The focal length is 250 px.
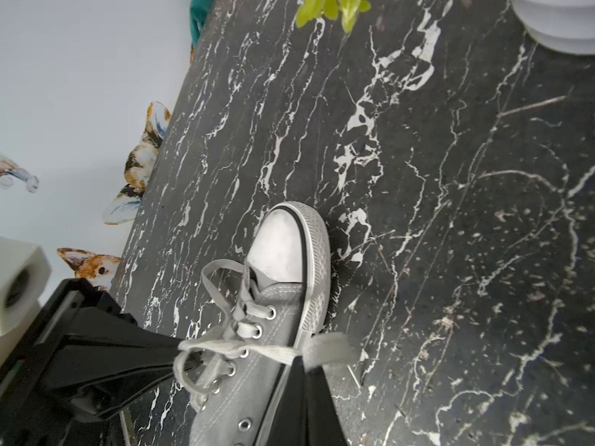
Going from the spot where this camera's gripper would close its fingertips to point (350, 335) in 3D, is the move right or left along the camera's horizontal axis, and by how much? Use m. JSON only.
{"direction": "right", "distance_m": 0.030}

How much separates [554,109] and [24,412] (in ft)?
1.08

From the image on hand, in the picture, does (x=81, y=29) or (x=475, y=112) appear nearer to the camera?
(x=475, y=112)

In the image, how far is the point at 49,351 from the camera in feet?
0.52

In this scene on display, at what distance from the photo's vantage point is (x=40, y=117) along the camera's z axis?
1.633 ft

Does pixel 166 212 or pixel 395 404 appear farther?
pixel 166 212

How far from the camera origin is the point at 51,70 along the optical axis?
0.49 metres

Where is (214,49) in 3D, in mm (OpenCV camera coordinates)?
(-155, -305, 481)

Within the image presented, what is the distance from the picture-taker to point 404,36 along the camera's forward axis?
207 millimetres

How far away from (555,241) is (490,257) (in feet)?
0.09

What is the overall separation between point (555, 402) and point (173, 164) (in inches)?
21.93

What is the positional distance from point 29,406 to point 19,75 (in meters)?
0.58

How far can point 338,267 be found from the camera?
20.2cm

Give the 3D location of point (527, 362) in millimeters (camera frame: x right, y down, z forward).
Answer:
(114, 65, 118)

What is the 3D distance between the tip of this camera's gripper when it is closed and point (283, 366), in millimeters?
102

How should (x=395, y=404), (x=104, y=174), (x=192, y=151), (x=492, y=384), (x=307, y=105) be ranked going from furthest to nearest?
(x=104, y=174) → (x=192, y=151) → (x=307, y=105) → (x=395, y=404) → (x=492, y=384)

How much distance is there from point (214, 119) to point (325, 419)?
431mm

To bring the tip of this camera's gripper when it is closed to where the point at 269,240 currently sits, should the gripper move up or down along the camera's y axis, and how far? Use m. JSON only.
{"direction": "up", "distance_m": 0.039}

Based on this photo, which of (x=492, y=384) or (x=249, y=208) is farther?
(x=249, y=208)

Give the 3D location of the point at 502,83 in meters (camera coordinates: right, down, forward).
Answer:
(0.128, -0.081, 0.152)

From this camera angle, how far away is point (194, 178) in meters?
0.42

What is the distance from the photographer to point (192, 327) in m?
0.33

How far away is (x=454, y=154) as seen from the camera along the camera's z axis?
16.1 centimetres

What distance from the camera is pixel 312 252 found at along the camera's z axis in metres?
0.18

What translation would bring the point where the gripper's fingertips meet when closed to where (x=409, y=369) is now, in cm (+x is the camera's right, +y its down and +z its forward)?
(6.1, 3.3, 5.8)

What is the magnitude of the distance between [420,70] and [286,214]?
0.481 ft

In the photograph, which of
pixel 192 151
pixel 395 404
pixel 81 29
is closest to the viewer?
pixel 395 404
